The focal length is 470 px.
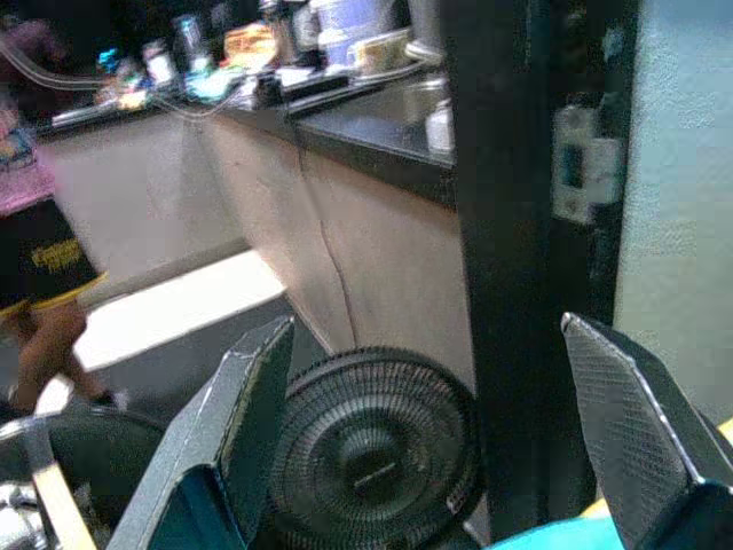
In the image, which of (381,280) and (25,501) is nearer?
(25,501)

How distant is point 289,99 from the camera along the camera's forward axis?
934 mm

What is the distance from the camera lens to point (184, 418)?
7.4 centimetres

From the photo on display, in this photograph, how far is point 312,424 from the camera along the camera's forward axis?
2.023ft

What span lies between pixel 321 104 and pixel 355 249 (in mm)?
290

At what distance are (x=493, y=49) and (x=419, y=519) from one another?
61.6cm

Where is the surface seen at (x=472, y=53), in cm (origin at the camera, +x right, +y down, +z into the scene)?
(6.3, -13.8, 29.0)

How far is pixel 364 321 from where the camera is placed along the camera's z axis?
1.018 metres

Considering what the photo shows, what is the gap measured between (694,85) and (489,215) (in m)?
0.143

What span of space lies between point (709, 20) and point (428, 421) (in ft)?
1.728

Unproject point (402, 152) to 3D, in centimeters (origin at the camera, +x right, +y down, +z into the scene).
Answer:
(3.4, -13.1, 50.1)

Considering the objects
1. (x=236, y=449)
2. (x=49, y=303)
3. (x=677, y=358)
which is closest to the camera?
(x=236, y=449)

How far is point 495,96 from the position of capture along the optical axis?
0.950 ft

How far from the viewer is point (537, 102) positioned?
0.872 ft

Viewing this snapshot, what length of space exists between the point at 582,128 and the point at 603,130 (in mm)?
11

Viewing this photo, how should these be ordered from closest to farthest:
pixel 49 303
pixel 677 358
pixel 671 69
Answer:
1. pixel 671 69
2. pixel 677 358
3. pixel 49 303

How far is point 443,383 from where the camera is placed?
63.4cm

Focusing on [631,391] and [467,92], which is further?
[467,92]

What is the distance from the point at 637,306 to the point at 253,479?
1.059ft

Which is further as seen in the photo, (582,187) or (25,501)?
(25,501)

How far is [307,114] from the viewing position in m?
0.900

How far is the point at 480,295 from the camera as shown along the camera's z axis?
408 mm

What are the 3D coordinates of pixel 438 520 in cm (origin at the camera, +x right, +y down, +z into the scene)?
(9.5, 34.9, 66.4)
